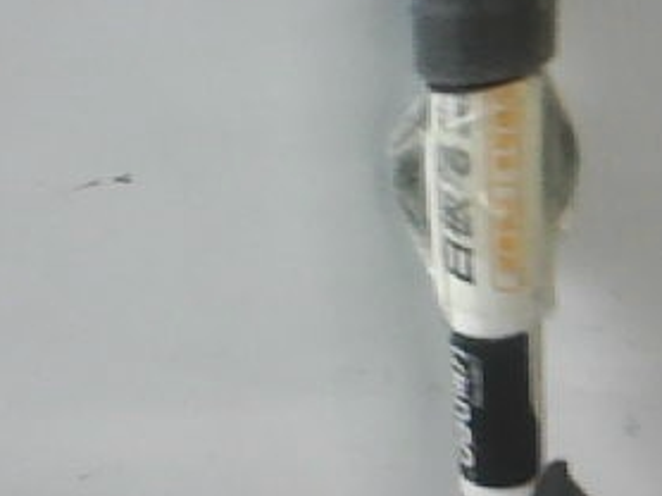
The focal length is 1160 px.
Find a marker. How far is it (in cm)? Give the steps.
Pixel: (486, 160)
Edge pixels: (403, 203), (565, 203)
Apparent span = 565 - 403 = 162 px
True span ≈ 2.5 cm
Distance from the camera = focal length · true span / apparent span = 1160 · 2.5 / 162 = 17.9 cm
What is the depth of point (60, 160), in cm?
19.5
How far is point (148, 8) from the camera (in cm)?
18.2
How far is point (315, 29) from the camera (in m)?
0.18
